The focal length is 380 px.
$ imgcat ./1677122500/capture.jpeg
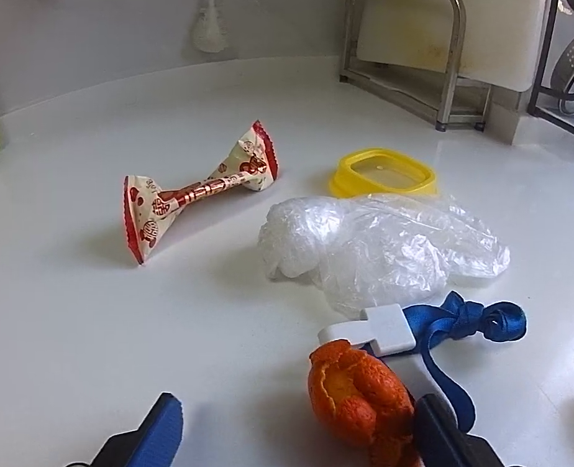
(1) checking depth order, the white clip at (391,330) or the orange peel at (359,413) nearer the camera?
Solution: the orange peel
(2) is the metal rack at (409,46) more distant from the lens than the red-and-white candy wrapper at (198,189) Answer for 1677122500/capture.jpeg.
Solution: yep
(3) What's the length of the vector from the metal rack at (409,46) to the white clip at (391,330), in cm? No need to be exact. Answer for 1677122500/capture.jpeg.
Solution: about 39 cm
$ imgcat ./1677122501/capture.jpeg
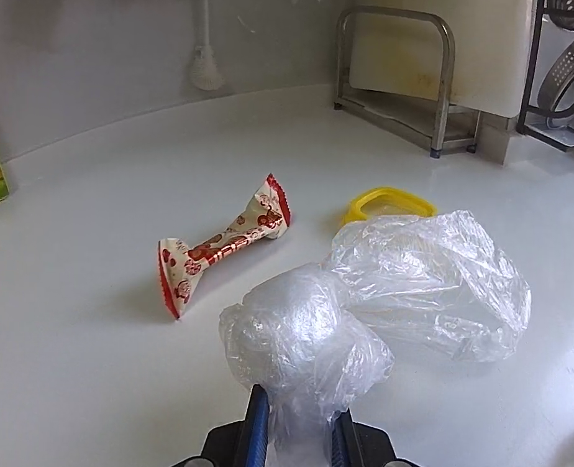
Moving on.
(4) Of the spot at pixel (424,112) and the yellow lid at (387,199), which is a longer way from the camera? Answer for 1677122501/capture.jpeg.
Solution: the spot at pixel (424,112)
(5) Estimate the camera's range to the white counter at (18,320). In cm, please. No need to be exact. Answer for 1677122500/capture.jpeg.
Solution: about 16 cm
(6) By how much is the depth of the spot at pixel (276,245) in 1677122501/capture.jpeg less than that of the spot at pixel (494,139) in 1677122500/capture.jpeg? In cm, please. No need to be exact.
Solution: 12 cm
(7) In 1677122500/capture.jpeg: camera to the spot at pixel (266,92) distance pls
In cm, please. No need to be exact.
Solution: about 47 cm
